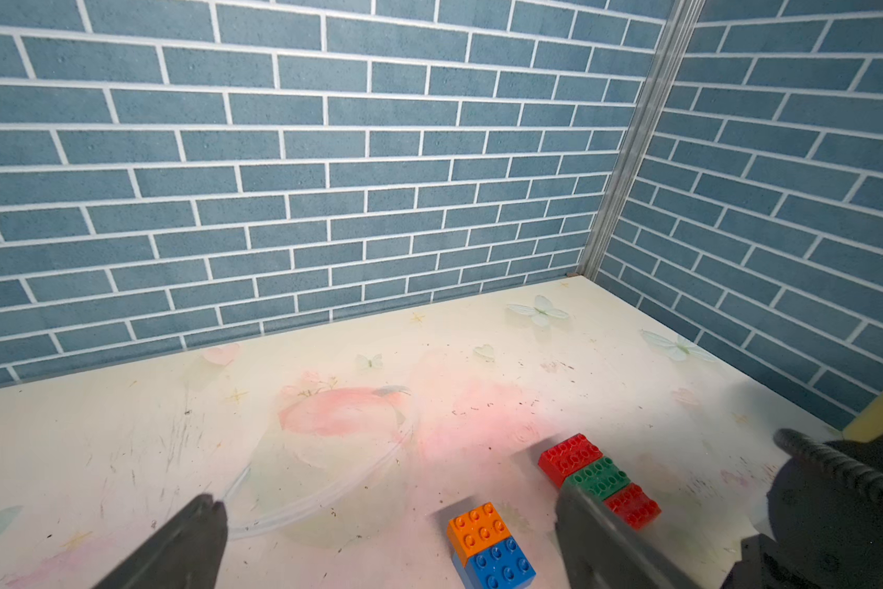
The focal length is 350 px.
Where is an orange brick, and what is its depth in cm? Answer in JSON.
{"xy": [476, 531], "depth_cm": 31.6}
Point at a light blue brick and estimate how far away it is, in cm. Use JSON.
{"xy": [137, 15], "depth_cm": 36.5}
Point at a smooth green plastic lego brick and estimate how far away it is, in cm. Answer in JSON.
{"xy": [598, 478], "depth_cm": 36.4}
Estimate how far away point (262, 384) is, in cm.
49.1
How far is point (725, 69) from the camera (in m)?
0.570
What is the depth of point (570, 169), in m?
0.694
